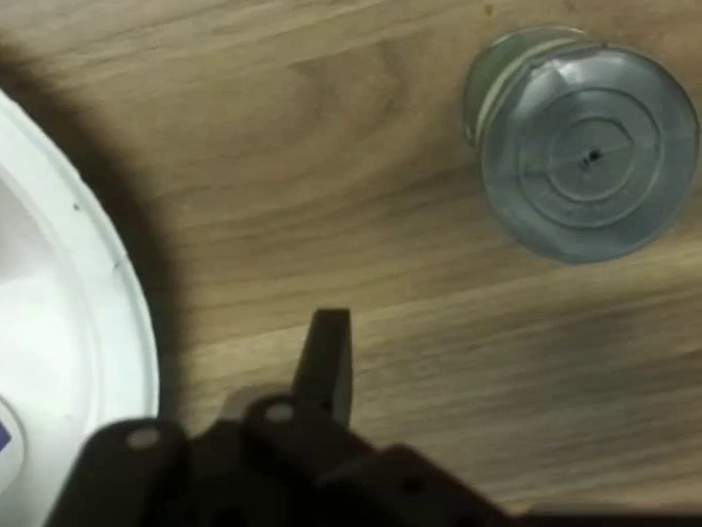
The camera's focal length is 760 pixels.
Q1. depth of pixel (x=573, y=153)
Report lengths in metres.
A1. approximately 0.149 metres

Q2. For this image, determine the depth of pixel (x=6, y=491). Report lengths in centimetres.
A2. approximately 26.8 centimetres

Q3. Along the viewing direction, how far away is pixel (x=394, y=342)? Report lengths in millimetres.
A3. approximately 240 millimetres

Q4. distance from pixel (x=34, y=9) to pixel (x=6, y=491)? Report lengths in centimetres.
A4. approximately 15.8 centimetres

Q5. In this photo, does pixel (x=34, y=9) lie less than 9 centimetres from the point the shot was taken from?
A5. no

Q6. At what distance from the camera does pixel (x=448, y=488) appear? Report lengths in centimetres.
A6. approximately 9.2 centimetres

